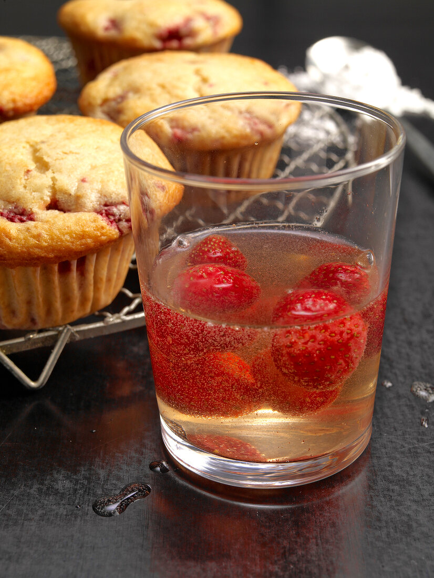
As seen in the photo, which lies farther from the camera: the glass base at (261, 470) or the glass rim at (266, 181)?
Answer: the glass base
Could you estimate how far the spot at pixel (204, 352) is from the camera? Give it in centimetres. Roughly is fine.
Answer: 27cm
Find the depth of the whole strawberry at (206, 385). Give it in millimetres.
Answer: 271mm
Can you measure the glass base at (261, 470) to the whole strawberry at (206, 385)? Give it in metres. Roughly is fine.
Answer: 0.03m
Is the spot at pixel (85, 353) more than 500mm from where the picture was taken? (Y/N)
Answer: N
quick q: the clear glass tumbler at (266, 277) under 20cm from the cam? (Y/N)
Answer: N
